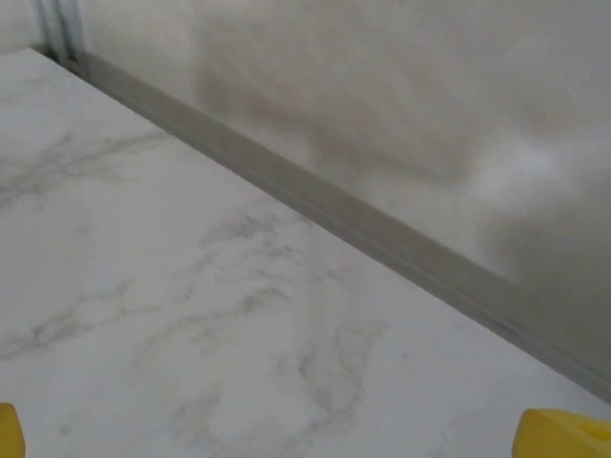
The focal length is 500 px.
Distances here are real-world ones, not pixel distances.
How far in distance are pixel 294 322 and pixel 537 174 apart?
0.473 ft

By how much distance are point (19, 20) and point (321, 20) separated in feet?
1.190

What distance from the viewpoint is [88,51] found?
1.699ft

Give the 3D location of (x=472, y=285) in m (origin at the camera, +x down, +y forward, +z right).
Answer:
(0.034, 0.307, 0.099)

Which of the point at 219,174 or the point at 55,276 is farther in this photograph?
the point at 219,174

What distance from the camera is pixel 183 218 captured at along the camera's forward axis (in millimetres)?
291

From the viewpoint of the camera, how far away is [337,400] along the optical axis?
20.6 centimetres

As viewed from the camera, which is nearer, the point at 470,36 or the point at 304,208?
the point at 470,36

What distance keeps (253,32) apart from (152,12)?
0.125 meters

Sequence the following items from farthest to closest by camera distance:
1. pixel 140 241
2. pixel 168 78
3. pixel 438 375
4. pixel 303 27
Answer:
pixel 168 78, pixel 303 27, pixel 140 241, pixel 438 375

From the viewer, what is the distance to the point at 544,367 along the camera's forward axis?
0.232 metres

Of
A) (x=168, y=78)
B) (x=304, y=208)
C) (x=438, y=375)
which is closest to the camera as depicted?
(x=438, y=375)

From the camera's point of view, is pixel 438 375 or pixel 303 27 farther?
pixel 303 27

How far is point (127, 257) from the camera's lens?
259mm

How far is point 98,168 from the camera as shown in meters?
0.323

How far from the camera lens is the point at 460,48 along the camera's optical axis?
10.31 inches

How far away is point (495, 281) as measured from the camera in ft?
0.984

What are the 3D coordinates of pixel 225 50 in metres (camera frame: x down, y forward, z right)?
(-0.135, 0.377, -0.060)

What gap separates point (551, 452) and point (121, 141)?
13.11 inches

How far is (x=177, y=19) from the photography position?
400 mm

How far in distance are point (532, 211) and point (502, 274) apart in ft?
0.142

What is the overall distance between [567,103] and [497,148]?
1.57 inches

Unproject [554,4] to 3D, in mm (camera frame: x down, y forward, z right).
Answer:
(-97, 227, 108)
